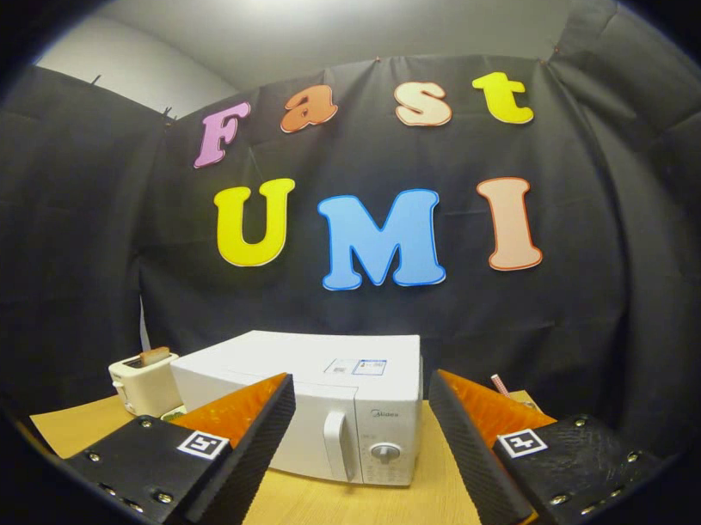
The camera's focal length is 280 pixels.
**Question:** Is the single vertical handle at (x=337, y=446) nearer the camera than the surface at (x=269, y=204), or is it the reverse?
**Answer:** the single vertical handle at (x=337, y=446)

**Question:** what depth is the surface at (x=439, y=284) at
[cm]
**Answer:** 71.6cm

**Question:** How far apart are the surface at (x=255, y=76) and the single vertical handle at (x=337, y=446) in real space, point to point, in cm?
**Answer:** 284.0cm

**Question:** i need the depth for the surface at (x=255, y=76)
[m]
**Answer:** 1.881m

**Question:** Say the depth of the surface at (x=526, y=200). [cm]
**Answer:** 65.9cm

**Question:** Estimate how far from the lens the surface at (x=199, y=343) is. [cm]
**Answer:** 93.2cm

